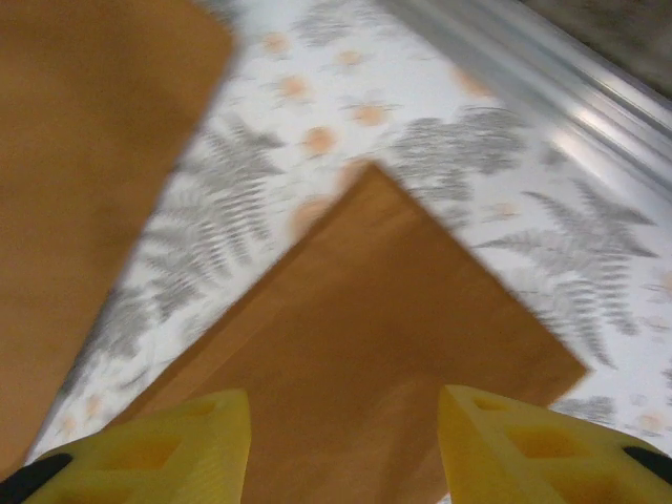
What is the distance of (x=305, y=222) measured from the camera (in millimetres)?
276

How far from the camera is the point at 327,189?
0.896 feet

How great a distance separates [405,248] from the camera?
0.850 ft

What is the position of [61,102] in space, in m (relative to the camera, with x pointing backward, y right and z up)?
(-0.225, -0.154, 0.083)

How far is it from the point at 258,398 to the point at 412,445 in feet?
0.344

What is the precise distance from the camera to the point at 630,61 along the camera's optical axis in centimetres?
23.1

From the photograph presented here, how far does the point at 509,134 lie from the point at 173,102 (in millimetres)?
217

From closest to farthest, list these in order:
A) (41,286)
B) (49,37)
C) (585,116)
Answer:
(49,37), (585,116), (41,286)

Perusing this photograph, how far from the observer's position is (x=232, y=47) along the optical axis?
282mm

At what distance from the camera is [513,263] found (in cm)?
24.5

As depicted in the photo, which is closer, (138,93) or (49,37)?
(49,37)

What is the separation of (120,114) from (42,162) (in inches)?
2.03

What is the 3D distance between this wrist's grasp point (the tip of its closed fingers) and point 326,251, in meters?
0.182

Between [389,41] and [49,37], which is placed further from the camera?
[389,41]

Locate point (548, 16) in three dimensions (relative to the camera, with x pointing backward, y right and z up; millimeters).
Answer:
(-243, 126, 141)

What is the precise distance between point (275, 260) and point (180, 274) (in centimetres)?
7.6

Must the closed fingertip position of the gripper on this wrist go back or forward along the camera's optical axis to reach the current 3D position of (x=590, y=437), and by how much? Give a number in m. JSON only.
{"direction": "back", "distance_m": 0.027}

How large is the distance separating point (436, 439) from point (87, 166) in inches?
10.69

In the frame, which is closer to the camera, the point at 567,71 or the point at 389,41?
the point at 567,71

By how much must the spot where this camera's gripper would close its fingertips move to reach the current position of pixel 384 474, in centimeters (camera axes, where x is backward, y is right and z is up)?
(-16.2, 2.7, -10.4)

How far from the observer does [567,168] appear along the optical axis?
0.238m

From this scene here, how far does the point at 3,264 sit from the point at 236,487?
24.2 cm

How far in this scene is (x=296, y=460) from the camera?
10.52 inches

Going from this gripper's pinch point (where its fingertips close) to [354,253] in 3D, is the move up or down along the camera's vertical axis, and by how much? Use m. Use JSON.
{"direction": "up", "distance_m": 0.034}

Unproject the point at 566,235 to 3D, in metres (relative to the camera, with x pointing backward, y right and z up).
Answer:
(-0.238, 0.133, 0.009)

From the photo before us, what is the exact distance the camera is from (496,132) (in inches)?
9.78

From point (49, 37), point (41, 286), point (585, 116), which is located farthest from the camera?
point (41, 286)
